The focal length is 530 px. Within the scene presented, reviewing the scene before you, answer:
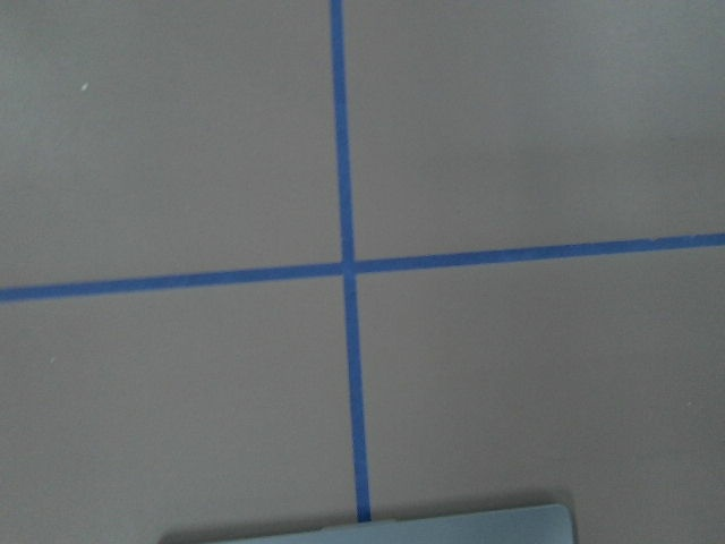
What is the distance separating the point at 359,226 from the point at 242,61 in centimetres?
15.5

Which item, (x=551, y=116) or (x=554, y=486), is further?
(x=551, y=116)

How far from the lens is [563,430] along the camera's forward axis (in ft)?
1.27

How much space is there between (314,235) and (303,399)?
0.12 metres

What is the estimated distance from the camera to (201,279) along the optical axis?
389 millimetres

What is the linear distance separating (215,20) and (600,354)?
387 millimetres

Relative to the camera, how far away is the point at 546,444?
0.39 metres

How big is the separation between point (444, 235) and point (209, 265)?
0.581ft

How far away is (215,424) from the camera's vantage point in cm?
38.0

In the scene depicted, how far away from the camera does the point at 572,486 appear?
384 millimetres

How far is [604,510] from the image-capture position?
38.3 cm

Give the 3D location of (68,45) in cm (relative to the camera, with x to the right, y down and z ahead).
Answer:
(-22.4, -17.5, 40.0)

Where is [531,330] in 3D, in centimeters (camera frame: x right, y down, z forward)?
(12.6, 4.1, 39.3)

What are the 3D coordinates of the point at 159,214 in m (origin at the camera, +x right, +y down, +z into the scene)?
(-0.151, -0.045, 0.392)

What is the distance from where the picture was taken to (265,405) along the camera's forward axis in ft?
1.25

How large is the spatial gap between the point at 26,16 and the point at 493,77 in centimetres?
36.2

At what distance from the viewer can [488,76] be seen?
409mm

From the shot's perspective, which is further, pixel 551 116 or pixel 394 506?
pixel 551 116

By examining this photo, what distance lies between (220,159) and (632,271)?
32.3cm

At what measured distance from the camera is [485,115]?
40.6 centimetres
